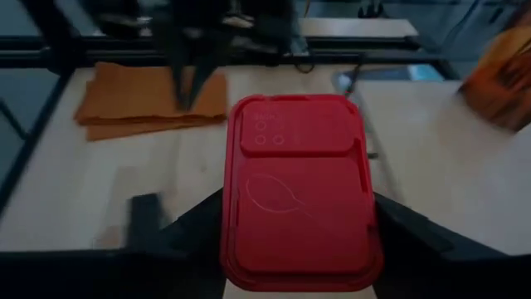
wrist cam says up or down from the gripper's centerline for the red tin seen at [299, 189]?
up
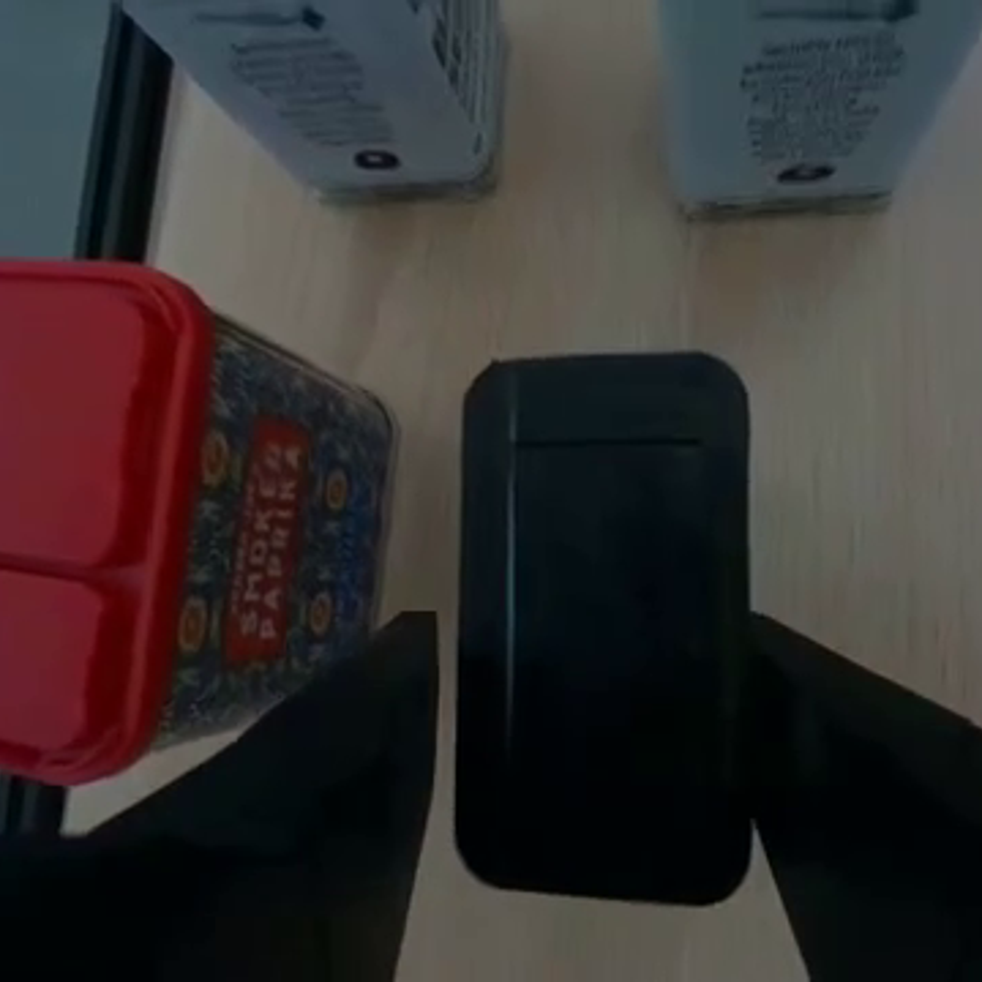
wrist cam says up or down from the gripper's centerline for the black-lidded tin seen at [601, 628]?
up
